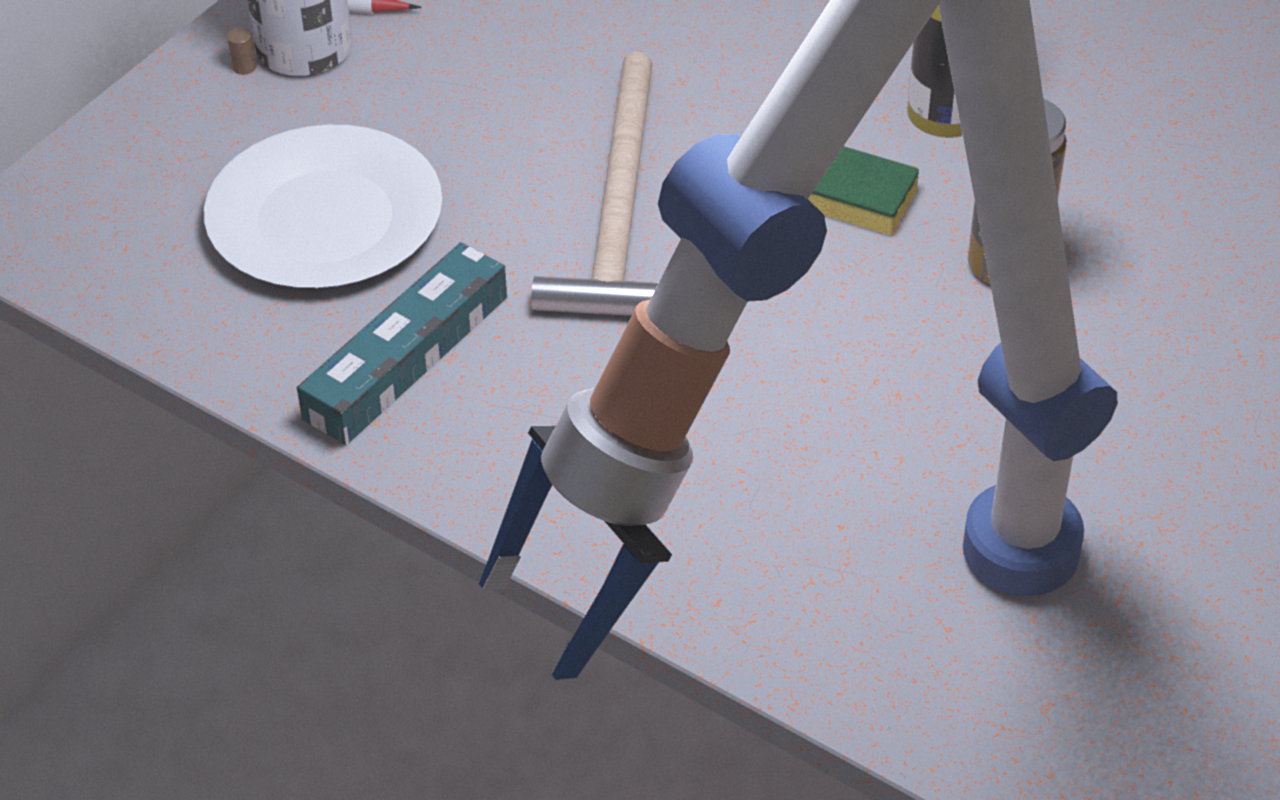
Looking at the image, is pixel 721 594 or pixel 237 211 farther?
pixel 237 211

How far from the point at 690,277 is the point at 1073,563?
1.673 ft

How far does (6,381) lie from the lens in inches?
94.34

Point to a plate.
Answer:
(322, 205)

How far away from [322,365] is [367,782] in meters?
0.901

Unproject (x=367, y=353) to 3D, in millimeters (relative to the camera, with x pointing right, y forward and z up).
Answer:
(-200, 1795, 34)

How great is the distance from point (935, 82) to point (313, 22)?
1.679ft

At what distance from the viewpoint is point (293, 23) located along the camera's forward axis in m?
2.014

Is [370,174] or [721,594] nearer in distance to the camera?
[721,594]

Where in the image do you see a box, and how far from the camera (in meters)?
[402, 343], 1.801 meters

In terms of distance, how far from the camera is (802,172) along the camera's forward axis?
4.111ft

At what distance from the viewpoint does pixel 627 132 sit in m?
1.973

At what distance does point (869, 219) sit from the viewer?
6.301ft

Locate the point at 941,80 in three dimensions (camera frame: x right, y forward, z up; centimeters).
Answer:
(24.1, 196.0, 25.6)

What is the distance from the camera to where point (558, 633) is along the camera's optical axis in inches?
106.59

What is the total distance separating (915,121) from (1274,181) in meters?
0.291

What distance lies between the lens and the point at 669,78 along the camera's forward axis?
205.6 cm

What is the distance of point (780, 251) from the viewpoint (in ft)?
4.157

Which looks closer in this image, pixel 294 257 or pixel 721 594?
pixel 721 594
